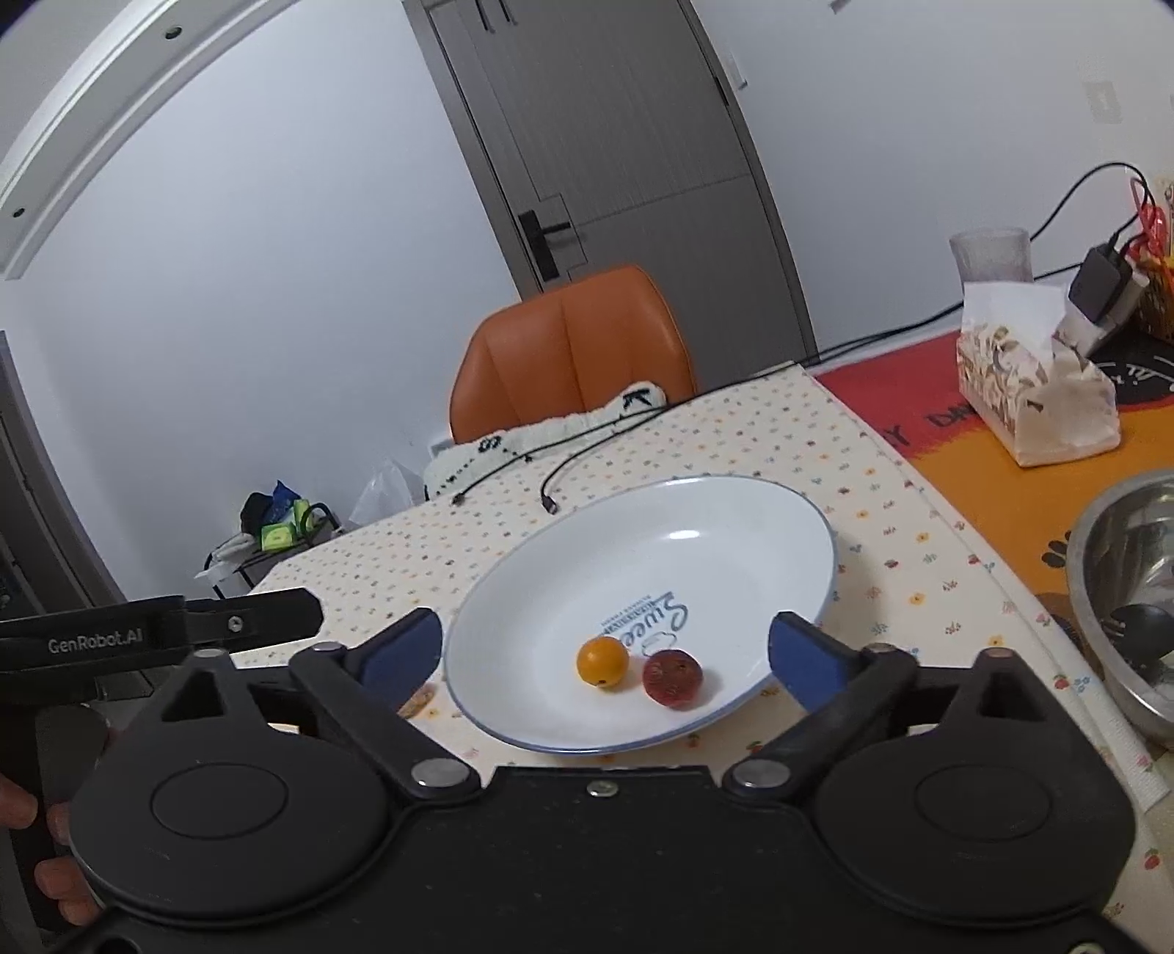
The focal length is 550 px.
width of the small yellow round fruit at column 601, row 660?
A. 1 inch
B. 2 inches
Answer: A
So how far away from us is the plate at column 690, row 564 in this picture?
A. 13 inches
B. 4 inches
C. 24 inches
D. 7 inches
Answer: A
